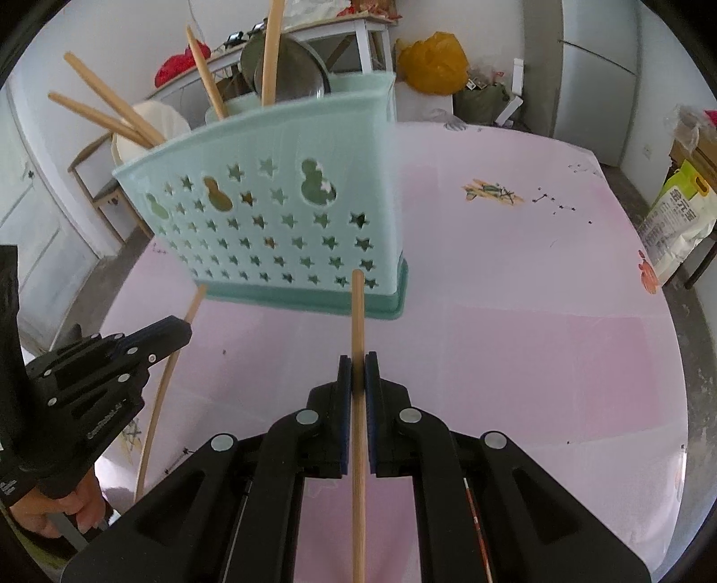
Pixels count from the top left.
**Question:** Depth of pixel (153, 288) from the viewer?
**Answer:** The camera is 25.4 cm from pixel (153, 288).

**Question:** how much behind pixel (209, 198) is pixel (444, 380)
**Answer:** I'd say 2.8 cm.

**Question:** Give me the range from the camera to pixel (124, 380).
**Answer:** Its depth is about 9.2 cm.

